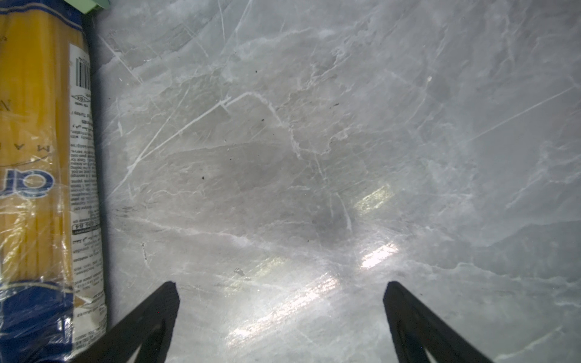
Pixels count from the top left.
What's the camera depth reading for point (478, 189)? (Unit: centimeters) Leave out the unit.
13.5
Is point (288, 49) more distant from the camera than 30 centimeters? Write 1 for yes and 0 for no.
0
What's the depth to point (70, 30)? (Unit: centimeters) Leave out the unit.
14.4
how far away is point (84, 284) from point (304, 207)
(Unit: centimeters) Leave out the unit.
16.9
